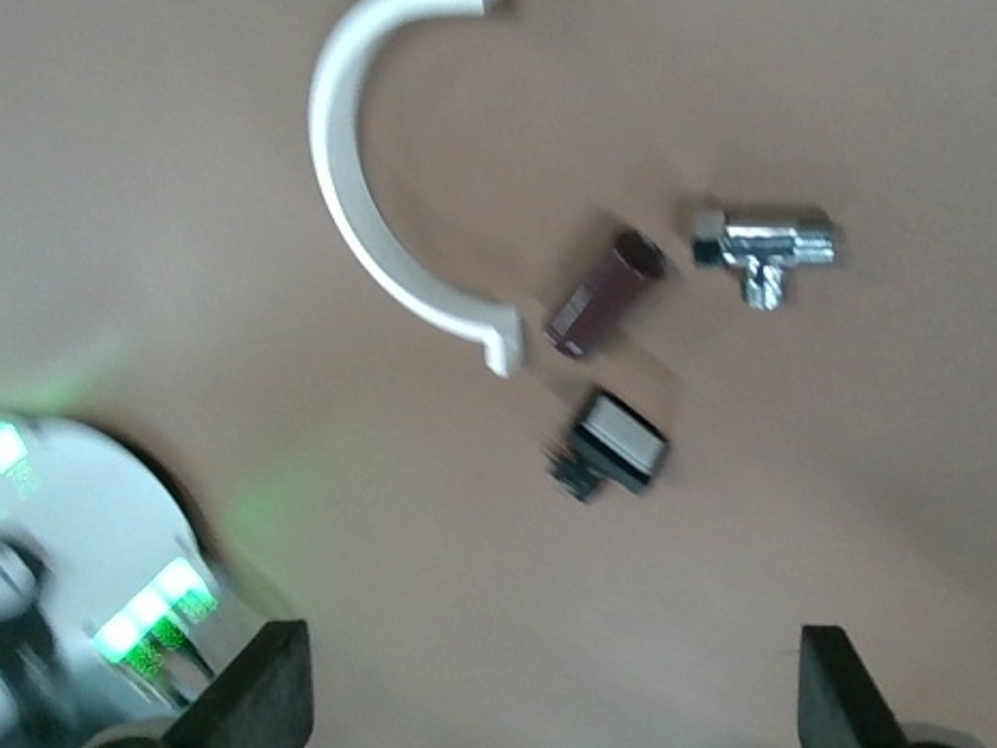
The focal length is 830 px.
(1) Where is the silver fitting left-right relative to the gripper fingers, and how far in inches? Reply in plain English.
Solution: The side-to-side move that centers the gripper on the silver fitting is 2.8 inches to the right.
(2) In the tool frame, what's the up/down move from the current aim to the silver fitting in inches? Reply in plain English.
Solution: The tool-frame vertical offset from the gripper line to the silver fitting comes out to 3.6 inches up.
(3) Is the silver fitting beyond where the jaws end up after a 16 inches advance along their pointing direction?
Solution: nope
